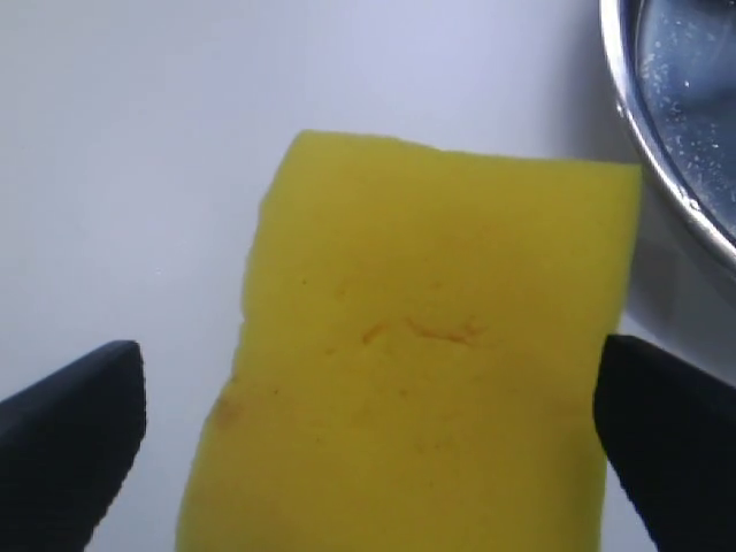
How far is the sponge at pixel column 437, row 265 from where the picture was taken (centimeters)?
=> 15.0
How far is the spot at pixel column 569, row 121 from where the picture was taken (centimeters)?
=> 22.1
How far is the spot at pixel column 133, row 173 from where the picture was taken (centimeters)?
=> 23.0
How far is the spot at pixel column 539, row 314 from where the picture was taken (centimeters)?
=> 14.5
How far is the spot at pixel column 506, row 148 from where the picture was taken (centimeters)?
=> 22.1
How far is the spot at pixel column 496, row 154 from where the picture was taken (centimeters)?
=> 22.3
